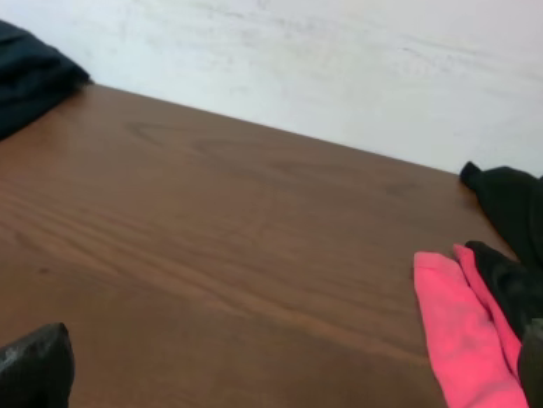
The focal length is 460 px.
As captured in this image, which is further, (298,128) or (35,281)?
(298,128)

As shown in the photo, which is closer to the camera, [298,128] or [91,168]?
[91,168]

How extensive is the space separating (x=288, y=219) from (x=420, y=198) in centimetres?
17.3

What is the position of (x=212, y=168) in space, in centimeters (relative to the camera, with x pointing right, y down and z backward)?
(-6.6, -3.9, -51.1)

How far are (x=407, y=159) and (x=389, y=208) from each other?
0.441 ft

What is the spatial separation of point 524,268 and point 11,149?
51.8 centimetres

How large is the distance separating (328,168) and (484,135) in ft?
0.664

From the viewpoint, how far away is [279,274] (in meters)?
0.379

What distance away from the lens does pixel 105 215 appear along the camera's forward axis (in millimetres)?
414

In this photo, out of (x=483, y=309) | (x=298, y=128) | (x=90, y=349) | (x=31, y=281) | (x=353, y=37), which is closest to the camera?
(x=90, y=349)

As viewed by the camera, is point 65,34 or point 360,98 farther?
point 65,34

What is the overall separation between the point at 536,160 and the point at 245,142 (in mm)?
366

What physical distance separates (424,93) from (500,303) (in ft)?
0.971

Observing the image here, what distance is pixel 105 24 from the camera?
63.5 centimetres

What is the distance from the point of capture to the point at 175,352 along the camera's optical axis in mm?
300

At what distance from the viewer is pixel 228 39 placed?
0.594 metres

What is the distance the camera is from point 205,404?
272 millimetres

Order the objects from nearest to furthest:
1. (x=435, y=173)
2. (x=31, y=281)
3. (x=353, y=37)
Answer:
(x=31, y=281)
(x=353, y=37)
(x=435, y=173)

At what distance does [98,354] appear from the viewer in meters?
0.292

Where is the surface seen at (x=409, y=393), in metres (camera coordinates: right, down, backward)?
(0.091, 0.124, -0.296)

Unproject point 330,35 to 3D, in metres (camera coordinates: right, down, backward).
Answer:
(0.074, -0.207, -0.552)

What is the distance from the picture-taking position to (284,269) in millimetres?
383

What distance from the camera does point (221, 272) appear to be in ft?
1.213
